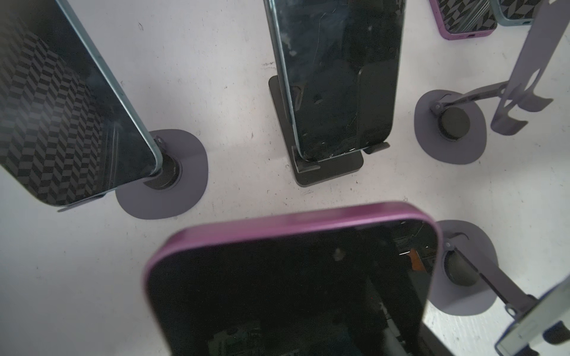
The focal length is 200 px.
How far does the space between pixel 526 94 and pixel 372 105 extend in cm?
14.1

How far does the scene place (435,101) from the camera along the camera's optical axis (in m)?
0.23

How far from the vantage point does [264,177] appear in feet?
0.65

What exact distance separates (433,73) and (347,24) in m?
0.19

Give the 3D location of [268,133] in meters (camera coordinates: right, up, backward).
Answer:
(-0.038, 0.059, -0.207)

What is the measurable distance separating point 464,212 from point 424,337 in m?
0.19

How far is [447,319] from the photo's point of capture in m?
0.18

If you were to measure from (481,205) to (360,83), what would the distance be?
0.18 metres

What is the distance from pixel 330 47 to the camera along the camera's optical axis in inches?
4.50

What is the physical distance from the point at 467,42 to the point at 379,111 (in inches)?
8.82

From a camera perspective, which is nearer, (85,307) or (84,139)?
(84,139)

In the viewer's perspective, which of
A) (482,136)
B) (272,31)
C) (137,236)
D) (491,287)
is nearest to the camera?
(272,31)

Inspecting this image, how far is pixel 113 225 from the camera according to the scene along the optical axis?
7.07 inches

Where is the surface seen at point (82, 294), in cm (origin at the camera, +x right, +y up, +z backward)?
(-18.9, -7.8, -16.8)

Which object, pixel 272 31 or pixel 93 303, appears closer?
pixel 272 31

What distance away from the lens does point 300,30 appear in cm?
10.6

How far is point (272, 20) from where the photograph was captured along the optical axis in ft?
0.34

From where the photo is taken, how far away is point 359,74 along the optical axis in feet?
0.41

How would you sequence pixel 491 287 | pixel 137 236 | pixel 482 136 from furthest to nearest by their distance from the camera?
pixel 482 136 > pixel 137 236 > pixel 491 287

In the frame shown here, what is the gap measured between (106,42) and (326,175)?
0.894ft

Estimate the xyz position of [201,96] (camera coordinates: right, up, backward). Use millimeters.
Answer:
(-111, 97, -210)

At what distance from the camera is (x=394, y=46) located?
0.12 meters

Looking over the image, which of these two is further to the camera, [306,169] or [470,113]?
[470,113]
